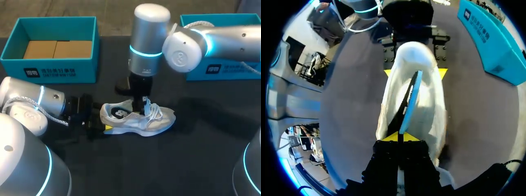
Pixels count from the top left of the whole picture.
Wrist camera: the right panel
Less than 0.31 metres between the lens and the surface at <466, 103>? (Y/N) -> Y
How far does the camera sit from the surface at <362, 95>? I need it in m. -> About 0.230 metres from the camera.
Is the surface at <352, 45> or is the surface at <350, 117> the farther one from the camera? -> It's the surface at <352, 45>.
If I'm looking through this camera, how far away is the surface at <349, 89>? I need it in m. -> Around 0.248 metres.
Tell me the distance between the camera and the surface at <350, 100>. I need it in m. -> That's 0.239 metres.
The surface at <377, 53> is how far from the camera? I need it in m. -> The camera is 0.245 metres from the surface at <377, 53>.
